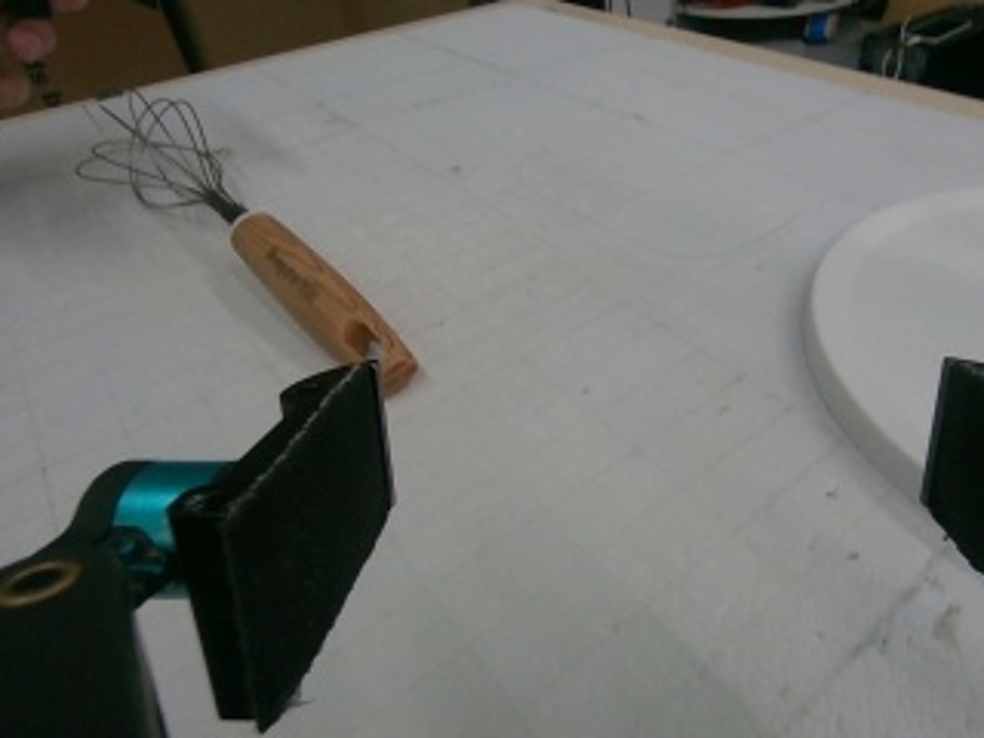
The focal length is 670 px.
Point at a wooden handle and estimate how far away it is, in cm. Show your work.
Position in the image: (321, 299)
Endpoints: (301, 322), (343, 280)
Apparent span = √((343 - 301)² + (322 - 280)²) = 59 px
Real span ≈ 2.1 cm
Distance = focal length · real span / apparent span = 670 · 2.1 / 59 = 23.8 cm
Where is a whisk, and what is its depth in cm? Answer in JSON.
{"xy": [158, 161], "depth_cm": 39.7}
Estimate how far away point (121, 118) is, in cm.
45.9
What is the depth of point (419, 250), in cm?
29.8
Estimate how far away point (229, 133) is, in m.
0.424
